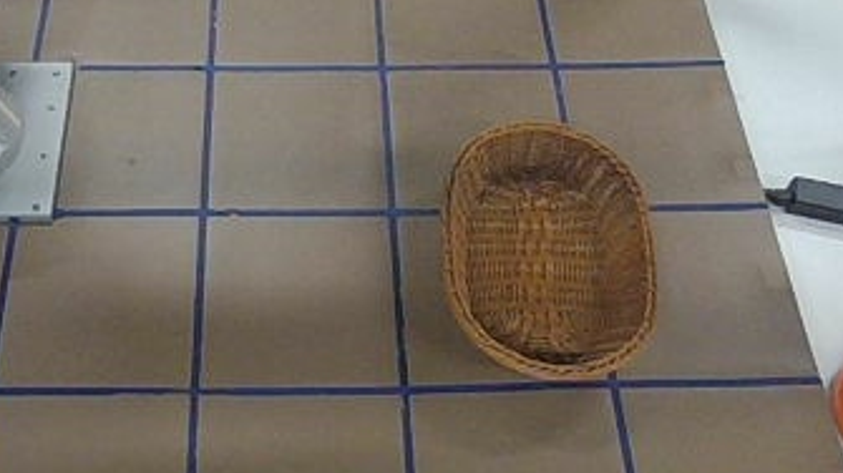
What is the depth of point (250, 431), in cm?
104.0
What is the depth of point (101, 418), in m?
1.051
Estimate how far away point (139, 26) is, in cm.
134.7
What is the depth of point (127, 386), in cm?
106.6
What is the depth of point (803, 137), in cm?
133.4
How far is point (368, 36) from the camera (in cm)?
133.4
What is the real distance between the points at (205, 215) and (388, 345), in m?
0.289
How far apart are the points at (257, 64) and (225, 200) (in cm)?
22.9
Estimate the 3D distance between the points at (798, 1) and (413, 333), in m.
0.895
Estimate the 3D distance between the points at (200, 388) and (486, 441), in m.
0.328
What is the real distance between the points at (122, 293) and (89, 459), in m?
0.207
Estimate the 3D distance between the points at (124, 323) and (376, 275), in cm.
31.0
